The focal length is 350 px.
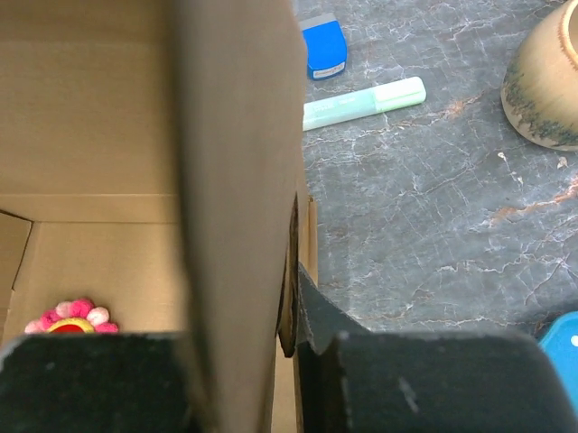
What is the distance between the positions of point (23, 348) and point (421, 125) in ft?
1.05

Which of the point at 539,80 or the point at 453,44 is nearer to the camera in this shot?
the point at 539,80

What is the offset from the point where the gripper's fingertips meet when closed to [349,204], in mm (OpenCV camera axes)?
(54, -32, 145)

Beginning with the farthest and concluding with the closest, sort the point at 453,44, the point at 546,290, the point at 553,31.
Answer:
the point at 453,44
the point at 546,290
the point at 553,31

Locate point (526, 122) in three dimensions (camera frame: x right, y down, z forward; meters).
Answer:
(0.176, -0.070, 0.257)

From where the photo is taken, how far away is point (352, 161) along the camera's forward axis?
302 millimetres

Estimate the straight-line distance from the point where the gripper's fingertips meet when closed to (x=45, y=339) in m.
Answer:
0.12

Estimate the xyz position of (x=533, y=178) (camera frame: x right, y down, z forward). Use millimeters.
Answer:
(202, -32, 287)

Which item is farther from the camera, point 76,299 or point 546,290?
point 76,299

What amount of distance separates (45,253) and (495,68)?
1.415ft

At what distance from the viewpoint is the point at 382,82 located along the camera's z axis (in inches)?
12.54

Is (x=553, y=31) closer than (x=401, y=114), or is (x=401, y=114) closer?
(x=553, y=31)

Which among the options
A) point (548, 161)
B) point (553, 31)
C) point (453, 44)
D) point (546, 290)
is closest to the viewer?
point (553, 31)

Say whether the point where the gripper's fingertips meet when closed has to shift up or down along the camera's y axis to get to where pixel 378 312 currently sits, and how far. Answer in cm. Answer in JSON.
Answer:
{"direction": "down", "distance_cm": 5.3}

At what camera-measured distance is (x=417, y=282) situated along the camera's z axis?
27.4 cm

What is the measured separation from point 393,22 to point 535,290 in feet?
0.87

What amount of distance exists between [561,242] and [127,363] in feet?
1.09

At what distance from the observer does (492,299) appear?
0.27 m

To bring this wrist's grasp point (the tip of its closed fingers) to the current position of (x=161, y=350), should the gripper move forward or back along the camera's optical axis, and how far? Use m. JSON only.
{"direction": "back", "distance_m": 0.116}

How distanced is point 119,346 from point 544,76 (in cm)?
29.1

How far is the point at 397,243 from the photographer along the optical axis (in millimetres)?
283

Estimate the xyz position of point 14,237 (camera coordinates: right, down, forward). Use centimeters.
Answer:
(-23.2, 1.7, 29.7)

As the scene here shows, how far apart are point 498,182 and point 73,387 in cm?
32.5

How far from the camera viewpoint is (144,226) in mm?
304

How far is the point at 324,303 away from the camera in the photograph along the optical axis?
9.5 centimetres

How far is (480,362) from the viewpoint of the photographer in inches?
1.26

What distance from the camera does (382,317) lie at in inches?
10.64
